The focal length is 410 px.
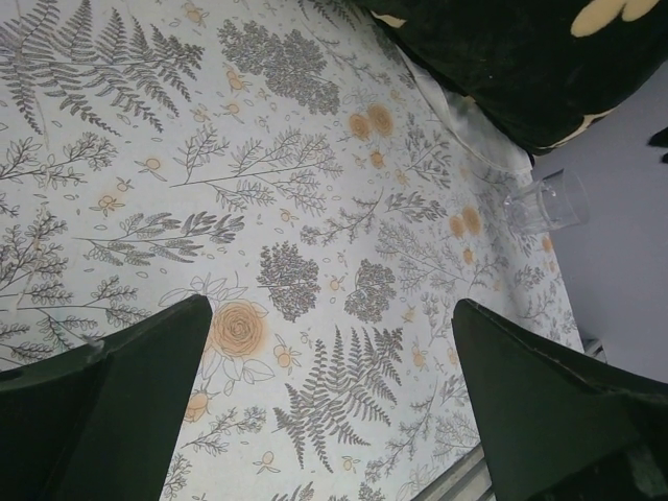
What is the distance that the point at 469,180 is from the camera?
1.805 ft

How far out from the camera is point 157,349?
0.110m

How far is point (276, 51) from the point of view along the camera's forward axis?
373mm

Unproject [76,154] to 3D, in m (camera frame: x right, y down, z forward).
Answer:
(-0.158, -0.061, 0.244)

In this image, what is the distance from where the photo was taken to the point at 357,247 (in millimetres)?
381

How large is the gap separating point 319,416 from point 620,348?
0.642 m

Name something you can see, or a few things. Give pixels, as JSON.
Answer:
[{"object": "clear drinking glass", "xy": [548, 201]}]

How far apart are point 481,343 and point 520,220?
544mm

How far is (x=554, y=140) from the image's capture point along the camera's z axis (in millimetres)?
617

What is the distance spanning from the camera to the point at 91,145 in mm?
251

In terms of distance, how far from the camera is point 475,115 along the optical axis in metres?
0.599

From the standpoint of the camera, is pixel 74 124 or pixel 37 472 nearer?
pixel 37 472

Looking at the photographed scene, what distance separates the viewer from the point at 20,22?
242 mm

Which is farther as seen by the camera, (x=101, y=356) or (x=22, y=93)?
(x=22, y=93)

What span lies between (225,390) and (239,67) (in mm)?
260

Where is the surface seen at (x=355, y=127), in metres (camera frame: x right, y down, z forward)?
(0.020, -0.133, 0.421)

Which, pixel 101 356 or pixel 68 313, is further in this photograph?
pixel 68 313

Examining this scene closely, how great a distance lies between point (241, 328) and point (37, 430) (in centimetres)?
22.2
